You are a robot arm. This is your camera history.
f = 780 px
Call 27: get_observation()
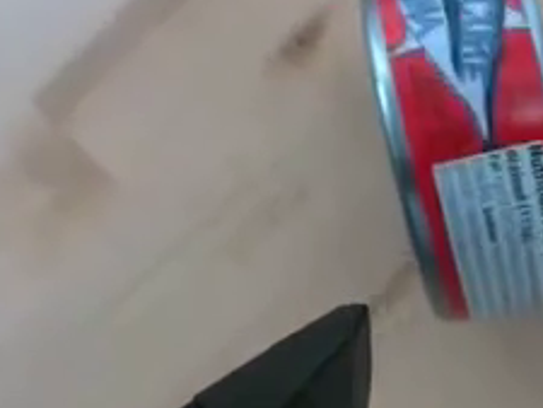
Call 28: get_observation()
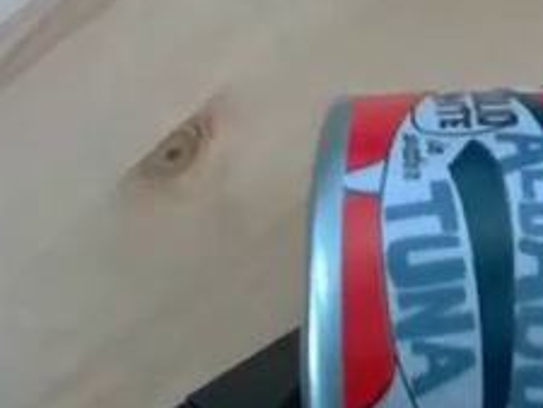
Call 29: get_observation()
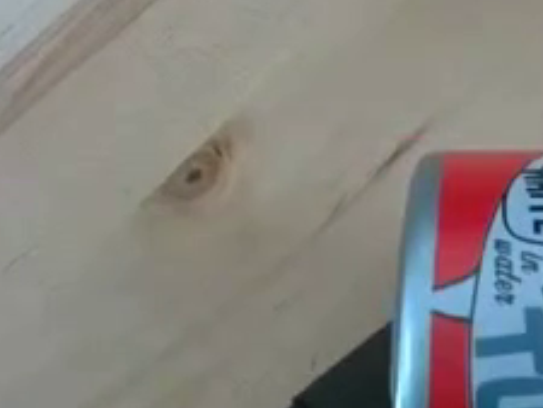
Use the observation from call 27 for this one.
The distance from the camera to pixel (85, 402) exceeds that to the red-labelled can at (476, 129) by 99 millimetres.
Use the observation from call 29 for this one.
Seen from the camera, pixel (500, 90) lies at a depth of 159 millimetres.
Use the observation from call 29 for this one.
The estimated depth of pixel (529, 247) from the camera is 75 millimetres.
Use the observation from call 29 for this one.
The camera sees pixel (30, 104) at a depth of 178 millimetres.
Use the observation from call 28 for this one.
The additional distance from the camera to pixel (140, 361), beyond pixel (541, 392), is 92 millimetres.
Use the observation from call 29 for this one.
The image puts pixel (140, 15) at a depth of 179 millimetres.
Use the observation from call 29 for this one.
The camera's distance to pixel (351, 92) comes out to 165 millimetres.
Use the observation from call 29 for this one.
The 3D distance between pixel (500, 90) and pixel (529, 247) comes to 92 millimetres.
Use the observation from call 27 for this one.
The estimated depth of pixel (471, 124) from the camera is 139 millimetres.
